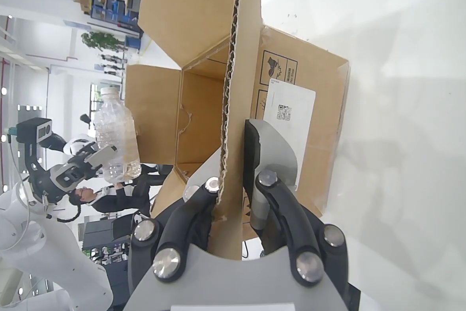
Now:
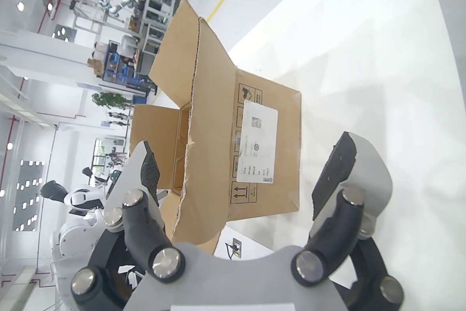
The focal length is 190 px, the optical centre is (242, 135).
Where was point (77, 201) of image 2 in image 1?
[76, 151]
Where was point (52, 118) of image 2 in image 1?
[43, 61]
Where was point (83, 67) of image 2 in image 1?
[69, 2]
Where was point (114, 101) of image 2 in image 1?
[106, 43]
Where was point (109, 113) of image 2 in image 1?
[102, 56]
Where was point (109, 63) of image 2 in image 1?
out of view
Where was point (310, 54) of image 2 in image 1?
[377, 8]
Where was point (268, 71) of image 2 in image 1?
[304, 24]
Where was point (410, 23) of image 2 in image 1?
out of view
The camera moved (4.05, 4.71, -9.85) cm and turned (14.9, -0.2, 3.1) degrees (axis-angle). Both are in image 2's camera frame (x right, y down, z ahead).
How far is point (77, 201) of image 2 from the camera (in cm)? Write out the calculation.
Match in image 1: (76, 151)
Lens distortion: too large to triangulate
Estimated depth ≈ 163.0 cm
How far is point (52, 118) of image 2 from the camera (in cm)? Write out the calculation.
Match in image 1: (43, 61)
Lens distortion: too large to triangulate
Estimated depth ≈ 518.4 cm
